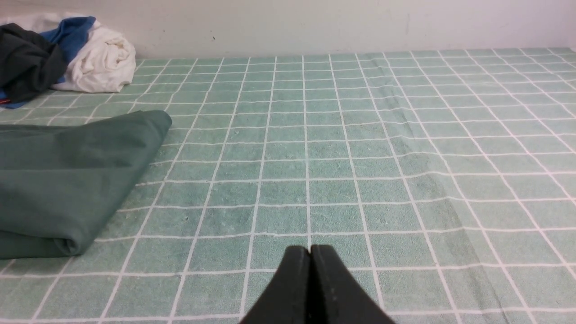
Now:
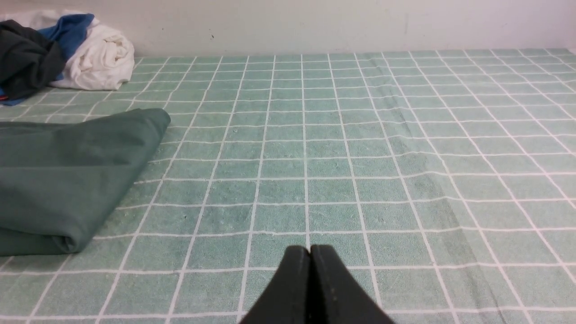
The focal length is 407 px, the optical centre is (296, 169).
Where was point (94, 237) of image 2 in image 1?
[96, 240]
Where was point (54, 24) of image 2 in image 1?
[55, 27]
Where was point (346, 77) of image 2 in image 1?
[348, 78]
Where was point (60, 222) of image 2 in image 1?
[61, 225]
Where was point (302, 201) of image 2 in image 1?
[304, 203]
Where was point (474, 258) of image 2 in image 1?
[477, 259]
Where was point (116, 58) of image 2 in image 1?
[117, 61]
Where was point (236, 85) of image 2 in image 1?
[237, 87]
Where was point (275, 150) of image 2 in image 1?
[276, 151]
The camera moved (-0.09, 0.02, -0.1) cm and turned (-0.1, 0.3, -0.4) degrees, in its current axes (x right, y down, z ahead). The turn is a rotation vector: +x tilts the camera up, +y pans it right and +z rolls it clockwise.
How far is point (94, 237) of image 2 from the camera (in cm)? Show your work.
Same point in image 1: (96, 240)
Lens distortion: small
Without the rotation = (96, 240) rotated by (0.1, -0.3, 0.4) degrees = (93, 238)
Parallax in x = 93 - 94 = -1 px, too small to triangulate
Estimated depth ≈ 34.7 cm
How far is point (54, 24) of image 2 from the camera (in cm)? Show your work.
Same point in image 1: (55, 27)
Lens distortion: small
Without the rotation = (55, 27) rotated by (0.1, -0.3, 0.4) degrees = (53, 24)
Parallax in x = 53 - 54 = -1 px, too small to triangulate
Estimated depth ≈ 69.6 cm
